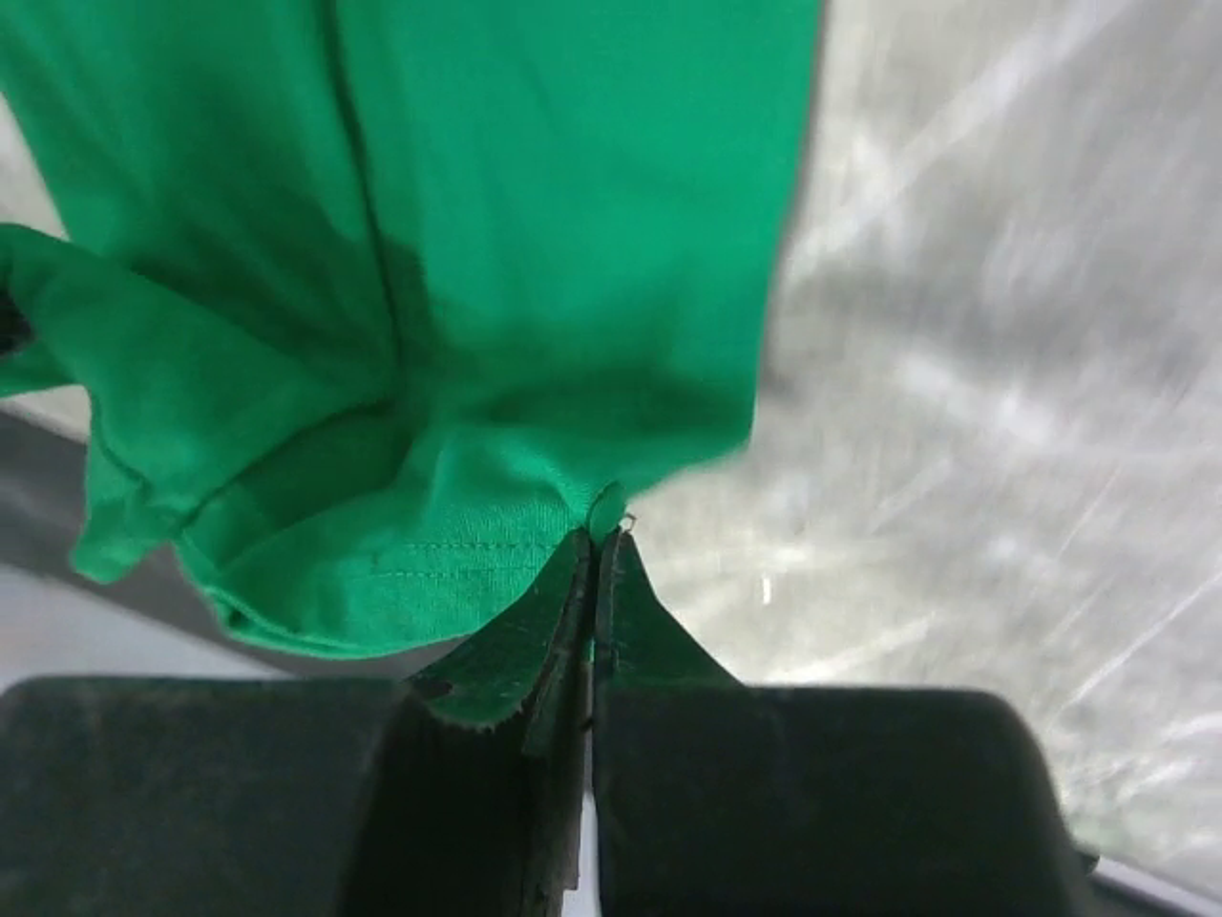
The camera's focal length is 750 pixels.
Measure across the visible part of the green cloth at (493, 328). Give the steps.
Actual size ~ 18.5 cm
Edges: (35, 328), (760, 328)
Apparent size = 760 - 35 = 725 px
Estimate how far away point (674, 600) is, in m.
0.286
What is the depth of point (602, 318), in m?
0.203
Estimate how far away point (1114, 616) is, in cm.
23.7
